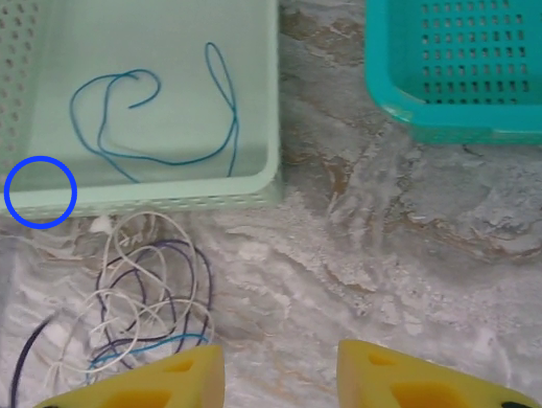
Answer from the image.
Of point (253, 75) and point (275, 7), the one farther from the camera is point (253, 75).
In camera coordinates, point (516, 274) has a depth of 27 cm.
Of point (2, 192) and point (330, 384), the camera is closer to point (330, 384).
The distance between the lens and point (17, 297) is 34 cm.
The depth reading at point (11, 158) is 35 cm.
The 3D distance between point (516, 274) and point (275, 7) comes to 24 cm.
